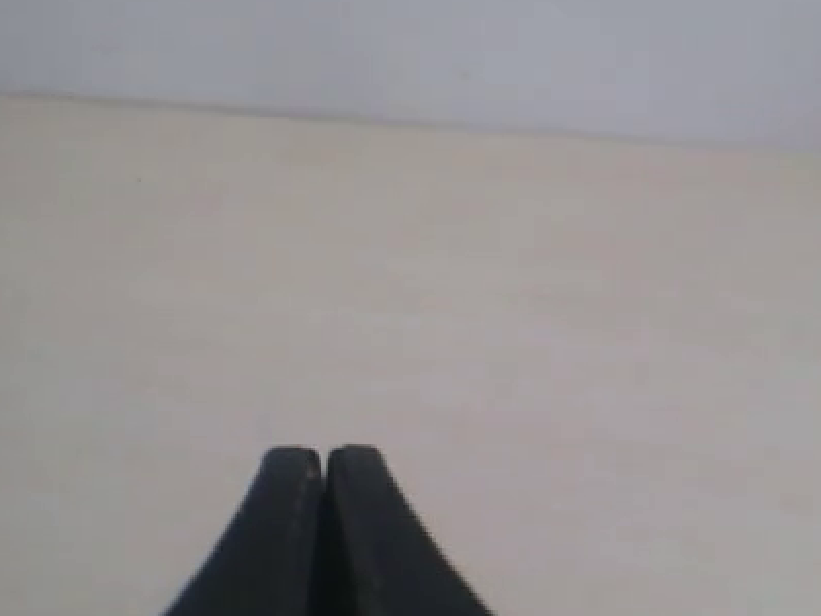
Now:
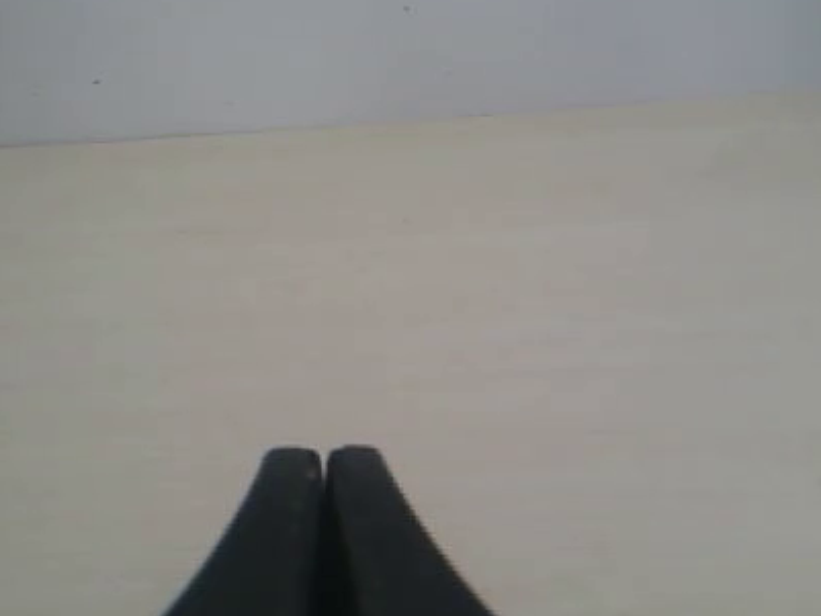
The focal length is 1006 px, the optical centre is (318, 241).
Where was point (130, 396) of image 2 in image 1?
[503, 534]
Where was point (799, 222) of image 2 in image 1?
out of view
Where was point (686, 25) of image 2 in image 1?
out of view
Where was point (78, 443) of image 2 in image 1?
hidden
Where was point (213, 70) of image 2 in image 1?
[602, 89]
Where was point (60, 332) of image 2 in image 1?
[434, 426]
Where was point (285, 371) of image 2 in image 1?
[659, 540]
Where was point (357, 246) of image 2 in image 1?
[744, 366]
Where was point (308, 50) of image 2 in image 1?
[715, 82]
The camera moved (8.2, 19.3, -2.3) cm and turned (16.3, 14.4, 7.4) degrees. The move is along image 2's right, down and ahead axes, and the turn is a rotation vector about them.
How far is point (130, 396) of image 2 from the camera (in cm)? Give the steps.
Same point in image 1: (503, 534)
Lens distortion: small
Corrected for the turn = (503, 534) rotated by (-16.3, -14.4, -7.4) degrees = (315, 859)
Parallax in y = 859 − 396 = 463 px
Pixels from centre = 859 − 241 = 618 px
Depth = (focal length × move down − pixels from centre × move ahead) / parallax = (1006 × 19.3 − 618 × (-2.3)) / 463 = (19415.8 − (-1421.4)) / 463 = 20837.2 / 463 = 45.0 cm
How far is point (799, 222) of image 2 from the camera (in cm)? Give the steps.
Same point in image 1: out of view, so can't triangulate
Estimated depth ≈ 55.1 cm
